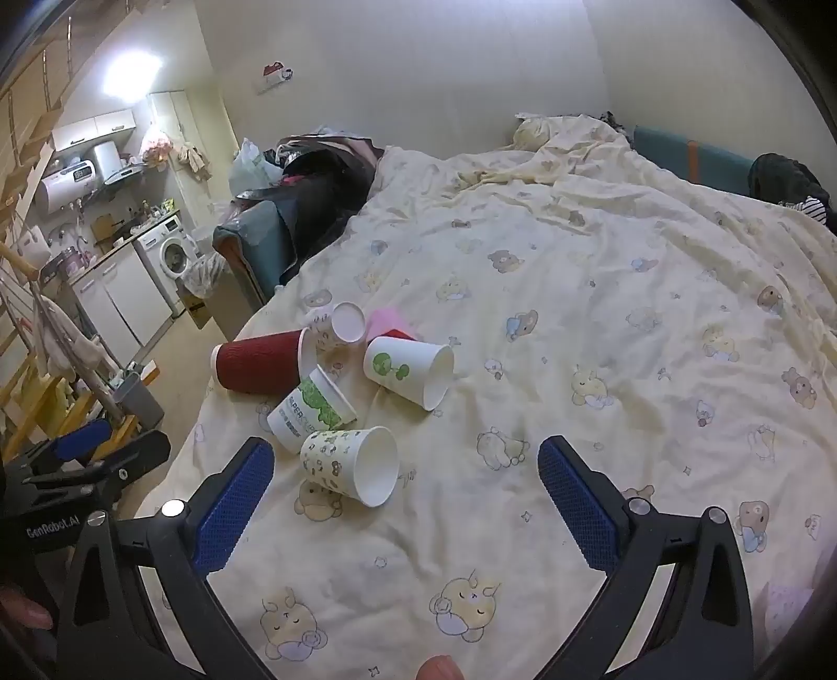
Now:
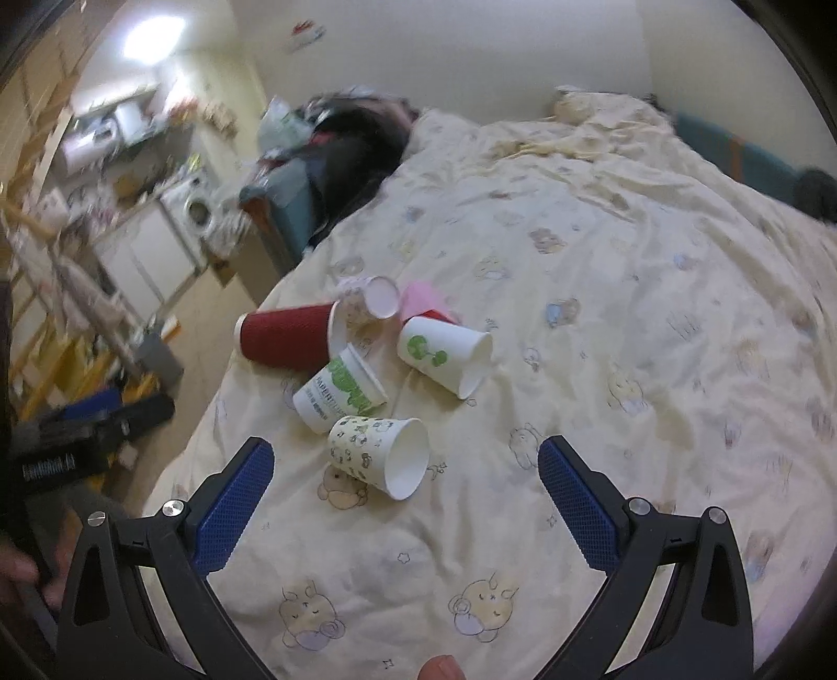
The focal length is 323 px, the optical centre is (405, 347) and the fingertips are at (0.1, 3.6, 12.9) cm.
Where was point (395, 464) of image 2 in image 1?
[365, 472]
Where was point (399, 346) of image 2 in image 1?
[365, 364]
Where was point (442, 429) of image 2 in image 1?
[411, 440]
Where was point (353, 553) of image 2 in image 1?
[331, 562]
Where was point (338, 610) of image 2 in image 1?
[318, 618]
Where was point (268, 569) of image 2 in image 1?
[248, 581]
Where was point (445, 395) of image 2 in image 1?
[412, 408]
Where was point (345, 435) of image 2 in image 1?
[315, 447]
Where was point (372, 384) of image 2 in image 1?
[341, 401]
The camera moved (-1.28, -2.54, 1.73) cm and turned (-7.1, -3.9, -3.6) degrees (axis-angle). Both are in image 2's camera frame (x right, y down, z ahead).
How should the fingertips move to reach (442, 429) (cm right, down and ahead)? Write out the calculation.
In image 1: (411, 440)
Lens distortion: small
With the camera's turn undone = (411, 440) rotated by (7.1, 3.9, 3.6) degrees = (428, 399)
Disparity in y = 399 - 429 = -30 px
Pixels from centre = 399 - 347 = 52 px
Depth = (focal length · move down - pixels from centre · move ahead) / disparity = (323 · (-2.54) - 52 · 1.73) / (-30) = (-820.42 - 89.96) / (-30) = -910.38 / (-30) = 30.3 cm
Right of the camera ≈ 3.6 cm
Down from the camera ≈ 7.8 cm
From the fingertips = (right, down, depth) - fingertips = (3.6, 7.8, 30.3) - (0.1, 3.6, 12.9) = (3.5, 4.2, 17.4) cm
Between the fingers? no
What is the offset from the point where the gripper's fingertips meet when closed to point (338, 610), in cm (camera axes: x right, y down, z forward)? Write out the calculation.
In image 1: (318, 618)
Lens distortion: large, but it has little effect on this depth
With the camera's turn undone = (318, 618) rotated by (7.1, 3.9, 3.6) degrees = (334, 548)
Disparity in y = 548 - 610 = -62 px
Pixels from centre = 548 - 347 = 201 px
Depth = (focal length · move down - pixels from centre · move ahead) / disparity = (323 · (-2.54) - 201 · 1.73) / (-62) = (-820.42 - 347.73) / (-62) = -1168.15 / (-62) = 18.8 cm
Right of the camera ≈ -5.3 cm
Down from the camera ≈ 20.7 cm
From the fingertips = (right, down, depth) - fingertips = (-5.3, 20.7, 18.8) - (0.1, 3.6, 12.9) = (-5.4, 17.1, 5.9) cm
Between the fingers? no
